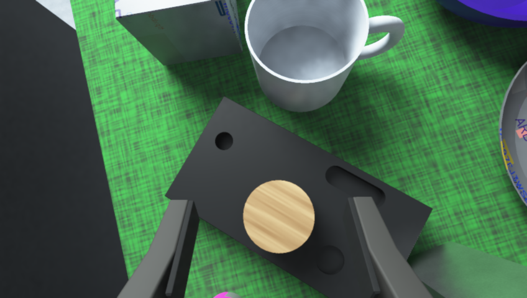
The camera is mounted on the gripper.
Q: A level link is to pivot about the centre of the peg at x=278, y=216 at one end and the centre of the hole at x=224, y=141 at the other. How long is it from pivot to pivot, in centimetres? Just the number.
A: 6.7
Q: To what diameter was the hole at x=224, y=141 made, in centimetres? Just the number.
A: 1.4
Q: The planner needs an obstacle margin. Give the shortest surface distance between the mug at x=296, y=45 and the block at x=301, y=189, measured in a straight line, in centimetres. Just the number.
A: 1.9
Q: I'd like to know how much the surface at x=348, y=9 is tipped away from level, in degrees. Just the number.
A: 90
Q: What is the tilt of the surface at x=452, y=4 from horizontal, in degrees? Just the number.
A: 79
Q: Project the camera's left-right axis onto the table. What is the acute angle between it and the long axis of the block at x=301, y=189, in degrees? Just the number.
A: 30
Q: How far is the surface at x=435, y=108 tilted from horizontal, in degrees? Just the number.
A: 0
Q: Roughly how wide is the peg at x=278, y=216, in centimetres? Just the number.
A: 4.4
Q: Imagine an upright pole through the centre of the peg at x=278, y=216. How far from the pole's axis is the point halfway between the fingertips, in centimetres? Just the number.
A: 1.0
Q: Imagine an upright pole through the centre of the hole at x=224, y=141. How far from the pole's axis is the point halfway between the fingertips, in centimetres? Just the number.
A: 5.9
